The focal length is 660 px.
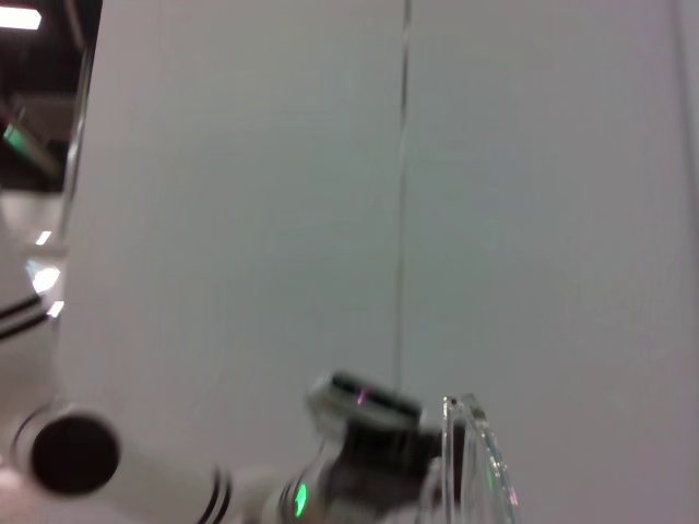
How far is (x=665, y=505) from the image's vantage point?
2.370ft

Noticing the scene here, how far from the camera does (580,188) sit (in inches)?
31.20

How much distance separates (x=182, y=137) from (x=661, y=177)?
57.7cm

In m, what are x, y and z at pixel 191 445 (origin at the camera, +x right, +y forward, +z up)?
(-0.182, 0.733, -0.202)

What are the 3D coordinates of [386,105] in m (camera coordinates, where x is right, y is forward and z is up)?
(0.036, 0.814, 0.195)

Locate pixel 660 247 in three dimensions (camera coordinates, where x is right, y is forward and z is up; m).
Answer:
(0.354, 0.779, 0.019)

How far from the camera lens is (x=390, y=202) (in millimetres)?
789

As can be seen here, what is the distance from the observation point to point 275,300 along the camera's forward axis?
2.511 ft

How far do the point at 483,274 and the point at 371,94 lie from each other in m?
0.26

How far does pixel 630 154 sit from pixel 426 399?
0.38 m

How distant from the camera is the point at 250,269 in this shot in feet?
2.54

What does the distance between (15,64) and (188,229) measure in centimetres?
294.5

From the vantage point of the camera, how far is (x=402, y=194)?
2.595ft

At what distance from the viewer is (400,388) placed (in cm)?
74.3

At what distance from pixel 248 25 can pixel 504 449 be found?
59.5 centimetres

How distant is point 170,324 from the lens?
76.0 cm

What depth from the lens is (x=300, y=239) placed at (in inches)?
30.71

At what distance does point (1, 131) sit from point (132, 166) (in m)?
3.07
